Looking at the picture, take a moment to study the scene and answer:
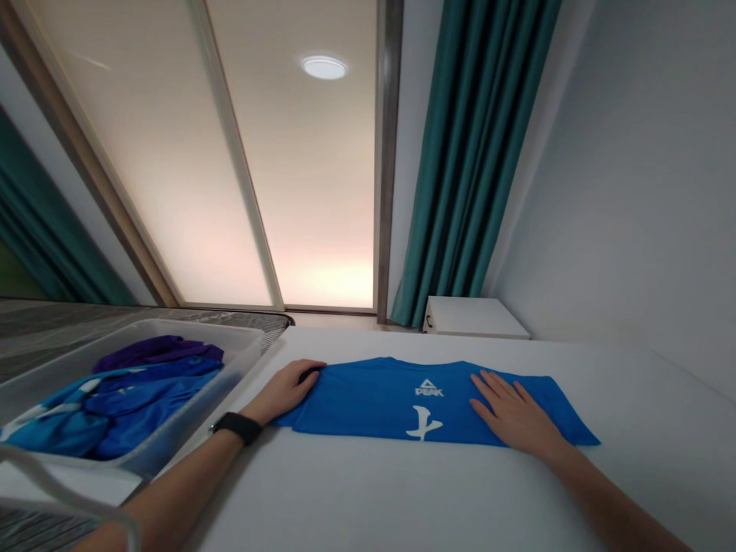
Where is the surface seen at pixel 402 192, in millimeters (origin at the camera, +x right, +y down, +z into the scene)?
(181, -572, 1238)

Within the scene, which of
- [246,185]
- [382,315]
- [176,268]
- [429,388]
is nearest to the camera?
[429,388]

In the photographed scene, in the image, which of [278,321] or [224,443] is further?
[278,321]

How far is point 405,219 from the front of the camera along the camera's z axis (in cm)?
129.7

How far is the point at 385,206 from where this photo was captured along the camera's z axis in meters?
1.338

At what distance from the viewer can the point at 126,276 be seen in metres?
2.082

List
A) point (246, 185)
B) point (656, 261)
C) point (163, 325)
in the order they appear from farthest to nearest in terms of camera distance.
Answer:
point (246, 185)
point (656, 261)
point (163, 325)

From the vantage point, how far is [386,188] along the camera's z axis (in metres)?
1.276

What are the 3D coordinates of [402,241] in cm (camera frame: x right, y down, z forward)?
(20.1, -26.0, 137.1)

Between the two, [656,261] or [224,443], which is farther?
[656,261]

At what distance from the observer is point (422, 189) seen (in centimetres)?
115.8

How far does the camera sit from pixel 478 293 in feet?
4.698

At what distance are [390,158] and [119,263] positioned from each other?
7.456 feet

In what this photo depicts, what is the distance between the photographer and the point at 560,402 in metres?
0.391

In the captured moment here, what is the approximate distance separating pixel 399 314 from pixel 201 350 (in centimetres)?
122.9

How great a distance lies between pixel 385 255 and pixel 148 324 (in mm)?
1137

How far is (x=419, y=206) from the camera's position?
1.200m

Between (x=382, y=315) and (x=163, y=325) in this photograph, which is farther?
(x=382, y=315)

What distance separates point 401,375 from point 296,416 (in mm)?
200

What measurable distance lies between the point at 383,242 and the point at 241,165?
3.129 feet

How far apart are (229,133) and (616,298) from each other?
2.027 meters

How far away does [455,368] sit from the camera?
48.3 cm

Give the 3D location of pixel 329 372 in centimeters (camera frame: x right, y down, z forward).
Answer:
(-7.5, 25.5, 48.2)
